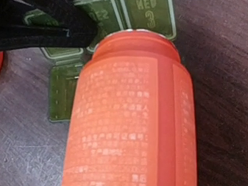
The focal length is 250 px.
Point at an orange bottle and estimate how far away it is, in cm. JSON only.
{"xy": [131, 143], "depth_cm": 7.6}
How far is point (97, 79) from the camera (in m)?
0.095
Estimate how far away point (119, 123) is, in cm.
8.1
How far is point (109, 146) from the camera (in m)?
0.077
